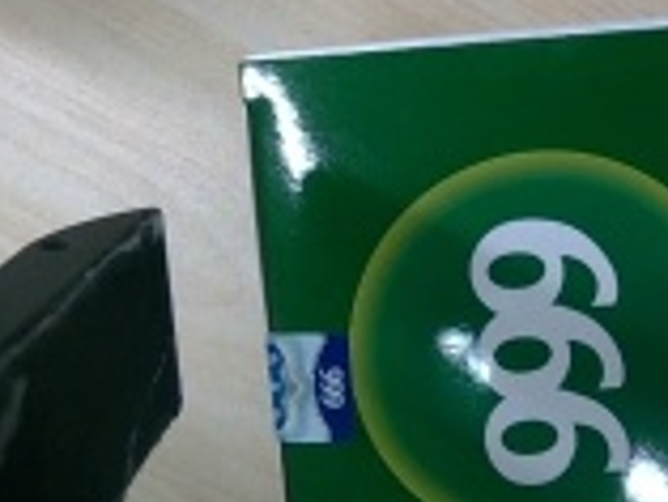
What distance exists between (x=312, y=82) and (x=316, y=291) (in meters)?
0.028

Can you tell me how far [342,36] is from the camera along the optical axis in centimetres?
19.7

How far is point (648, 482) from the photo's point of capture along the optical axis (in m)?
0.124

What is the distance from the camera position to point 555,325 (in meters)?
0.123

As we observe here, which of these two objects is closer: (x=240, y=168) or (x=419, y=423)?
(x=419, y=423)

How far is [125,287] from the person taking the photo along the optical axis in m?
0.088

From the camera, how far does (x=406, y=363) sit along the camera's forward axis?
0.416ft

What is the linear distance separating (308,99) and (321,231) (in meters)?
0.018

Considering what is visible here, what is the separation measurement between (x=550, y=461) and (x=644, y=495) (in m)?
0.014

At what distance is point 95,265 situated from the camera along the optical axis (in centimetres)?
8.4

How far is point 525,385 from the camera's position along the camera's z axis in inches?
4.90

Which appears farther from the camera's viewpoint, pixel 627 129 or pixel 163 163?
pixel 163 163

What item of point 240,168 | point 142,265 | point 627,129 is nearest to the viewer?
point 142,265

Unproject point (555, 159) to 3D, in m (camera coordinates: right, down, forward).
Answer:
(0.030, -0.012, 0.120)

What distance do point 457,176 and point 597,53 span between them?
25 mm

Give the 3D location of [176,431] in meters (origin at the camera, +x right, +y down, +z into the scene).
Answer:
(-0.033, 0.039, 0.215)

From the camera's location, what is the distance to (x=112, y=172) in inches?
8.25

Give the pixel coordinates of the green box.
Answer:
(546,329)
